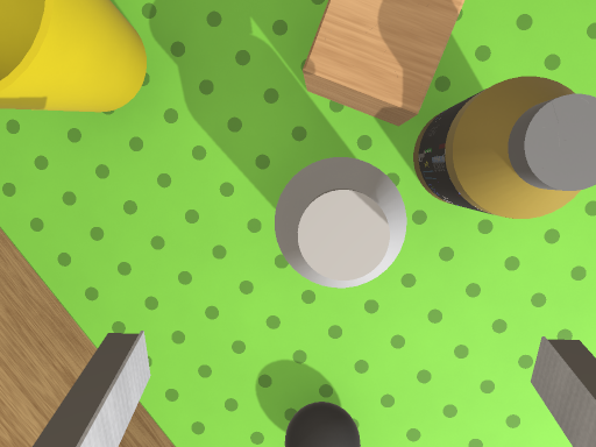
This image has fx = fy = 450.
please estimate depth for the cup located at (68, 56)
[a] 173 millimeters
[b] 85 millimeters
Answer: a
What's the camera depth reading for the ball located at (321, 427)?
[a] 171 millimeters
[b] 242 millimeters
Answer: b
What's the camera's distance to the cube located at (380, 54)?
[a] 123 millimeters
[b] 199 millimeters
Answer: b
Could you estimate how far the bottle located at (340, 222) is from the camera?
[a] 24 millimeters
[b] 44 millimeters
[c] 147 millimeters
[d] 80 millimeters
Answer: c
Give the depth of the spot at (489, 391) relative to the camera.
[a] 1409 millimeters
[b] 270 millimeters
[c] 468 millimeters
[d] 812 millimeters
Answer: b
Which is nearer in depth, the spot at (325, 143) or the spot at (292, 205)?
[a] the spot at (325, 143)
[b] the spot at (292, 205)
Answer: b
How much distance separates the camera from the spot at (383, 190)?
[a] 255 millimeters
[b] 171 millimeters
Answer: b
